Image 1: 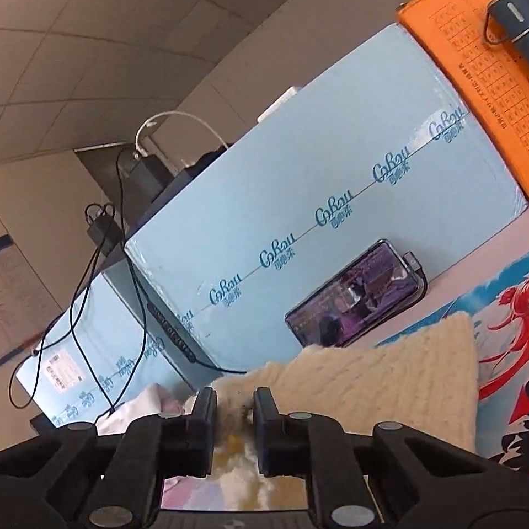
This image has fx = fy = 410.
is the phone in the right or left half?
right
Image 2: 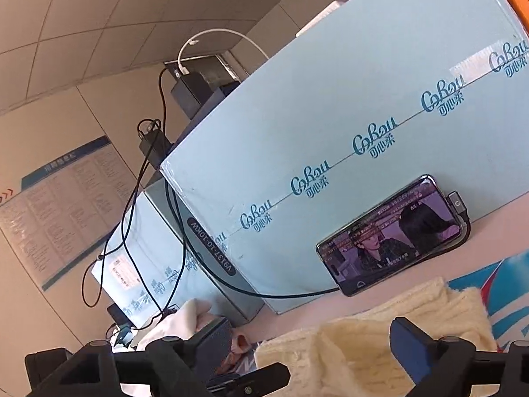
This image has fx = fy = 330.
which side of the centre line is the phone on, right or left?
right
